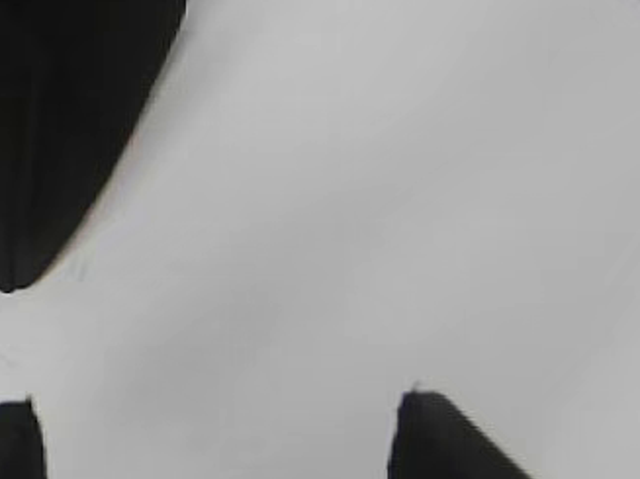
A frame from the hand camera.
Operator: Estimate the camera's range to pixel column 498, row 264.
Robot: 484mm from the camera.
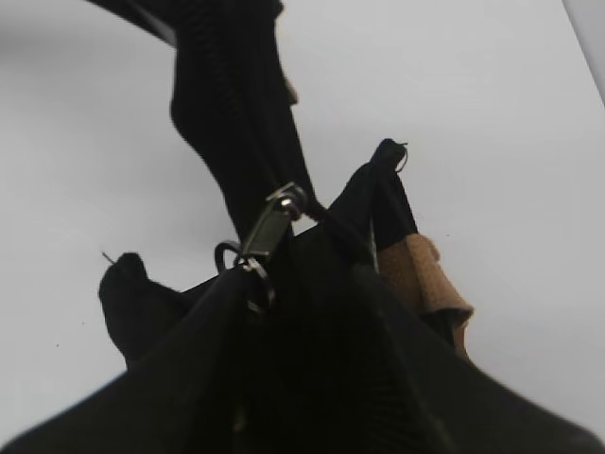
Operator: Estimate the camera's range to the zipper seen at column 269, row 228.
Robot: 113mm from the camera.
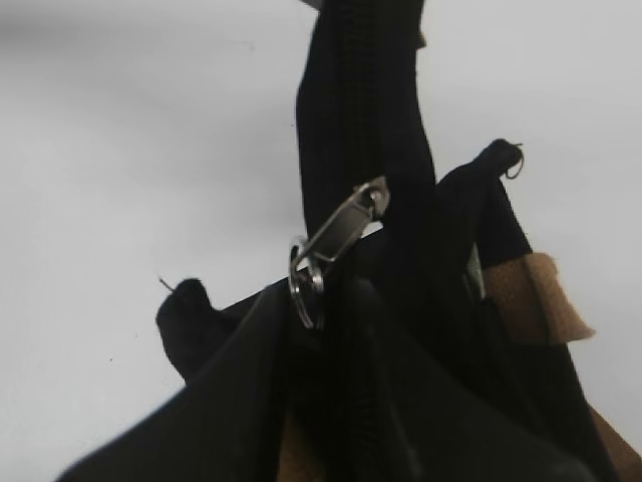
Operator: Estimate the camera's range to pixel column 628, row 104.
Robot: 364mm from the camera.
